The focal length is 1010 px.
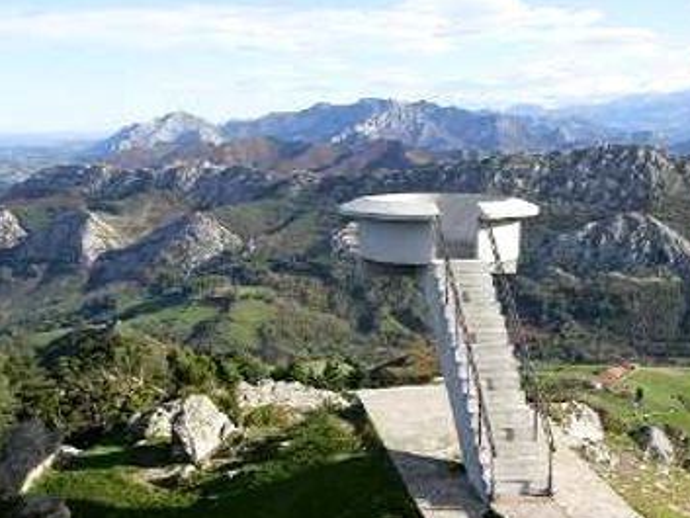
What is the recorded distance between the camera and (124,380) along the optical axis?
36.8 metres

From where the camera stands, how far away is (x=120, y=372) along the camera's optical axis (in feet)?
161

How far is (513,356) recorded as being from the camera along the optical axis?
19.6 meters

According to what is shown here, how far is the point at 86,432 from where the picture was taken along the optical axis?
96.0 feet

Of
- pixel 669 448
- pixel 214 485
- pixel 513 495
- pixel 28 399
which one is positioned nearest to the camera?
pixel 513 495

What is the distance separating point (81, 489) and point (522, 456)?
36.5ft

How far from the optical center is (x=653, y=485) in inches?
809

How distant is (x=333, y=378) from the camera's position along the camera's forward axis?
43.9 m

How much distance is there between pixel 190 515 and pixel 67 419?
45.5ft

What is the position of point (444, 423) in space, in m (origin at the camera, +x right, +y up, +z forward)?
(2.25, -3.70, 22.57)

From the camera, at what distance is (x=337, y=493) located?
19.4 meters

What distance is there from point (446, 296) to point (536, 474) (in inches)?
163

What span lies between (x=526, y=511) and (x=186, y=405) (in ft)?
38.0

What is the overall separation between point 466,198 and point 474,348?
3.89 metres

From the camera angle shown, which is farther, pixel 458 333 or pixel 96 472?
pixel 96 472

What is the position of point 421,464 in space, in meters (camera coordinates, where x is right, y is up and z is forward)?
(1.51, -4.04, 19.78)

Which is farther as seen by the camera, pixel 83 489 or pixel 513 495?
pixel 83 489

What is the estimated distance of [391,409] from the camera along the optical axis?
939 inches

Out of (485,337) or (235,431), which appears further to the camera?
(235,431)

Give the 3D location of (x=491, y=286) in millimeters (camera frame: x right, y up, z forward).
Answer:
(3068, -576, 20887)

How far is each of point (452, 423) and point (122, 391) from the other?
15.1m

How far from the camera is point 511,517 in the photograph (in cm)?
1648

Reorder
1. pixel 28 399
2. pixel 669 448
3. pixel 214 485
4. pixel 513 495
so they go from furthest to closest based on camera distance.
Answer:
pixel 28 399, pixel 669 448, pixel 214 485, pixel 513 495
